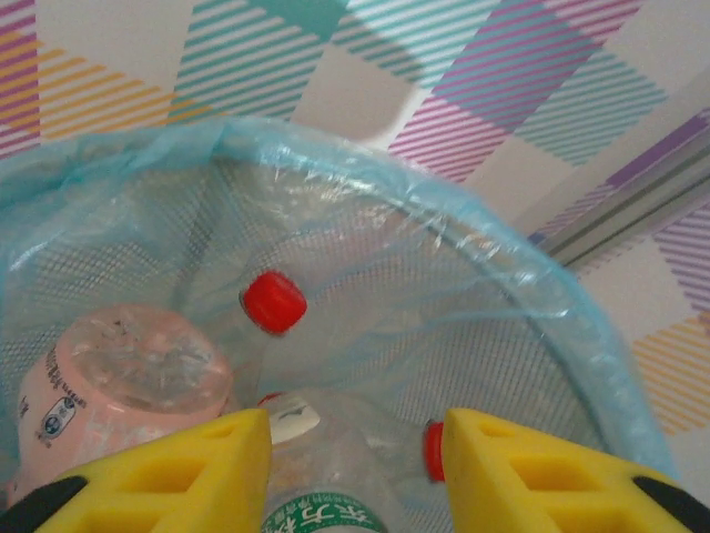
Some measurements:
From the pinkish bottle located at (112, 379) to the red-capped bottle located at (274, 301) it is 8.7 cm.
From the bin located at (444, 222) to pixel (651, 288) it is 34.0 cm.
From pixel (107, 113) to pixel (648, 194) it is 48.3 cm.
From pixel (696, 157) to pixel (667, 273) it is 10.7 cm.
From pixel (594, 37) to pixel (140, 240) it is 32.8 cm.
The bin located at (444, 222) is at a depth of 19.4 cm.
